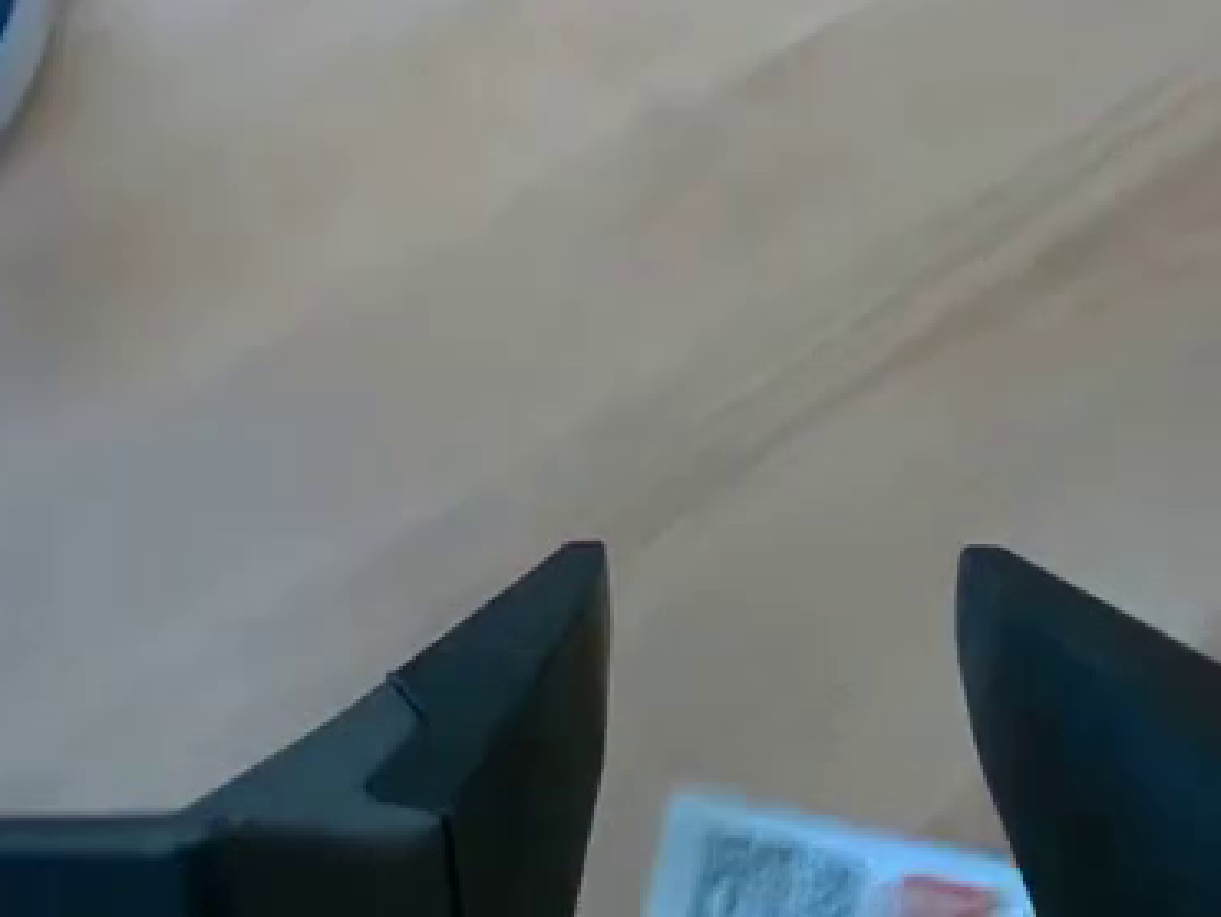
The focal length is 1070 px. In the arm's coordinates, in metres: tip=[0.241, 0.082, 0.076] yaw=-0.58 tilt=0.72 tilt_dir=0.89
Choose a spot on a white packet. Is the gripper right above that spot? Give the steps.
White packet: at (806, 905)
Where the gripper would land: (722, 692)
Gap right in the image ≈ 0.014 m
Gap up in the image ≈ -0.034 m
Image right, in the arm's axes = (cos(yaw), sin(yaw)) = (cos(-0.58), sin(-0.58)) = (0.836, -0.548)
Image up, in the arm's axes = (-sin(yaw), cos(yaw)) = (0.548, 0.836)
Move = gap right × image right + gap up × image up = 0.014 × (0.836, -0.548) + (-0.034) × (0.548, 0.836) = (-0.007, -0.036) m
New position = tip + move = (0.241, 0.082) + (-0.007, -0.036) = (0.234, 0.046) m
Distance to move = √((-0.007)² + (-0.036)²) = 0.037 m
Lined up (within 0.02 m)? 0.037 ≥ 0.02, so no
